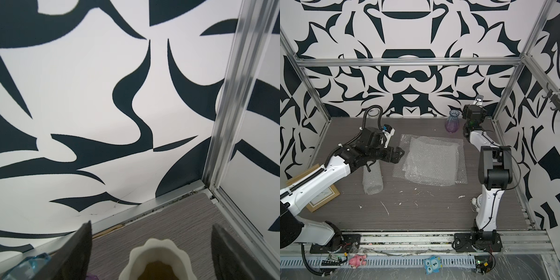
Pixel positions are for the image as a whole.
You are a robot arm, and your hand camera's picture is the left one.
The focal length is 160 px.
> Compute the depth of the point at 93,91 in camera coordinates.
223 mm
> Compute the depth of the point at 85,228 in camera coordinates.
88 mm
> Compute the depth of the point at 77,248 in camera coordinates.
78 mm
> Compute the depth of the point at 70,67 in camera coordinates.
201 mm
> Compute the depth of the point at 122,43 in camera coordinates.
203 mm
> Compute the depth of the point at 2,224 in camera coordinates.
284 mm
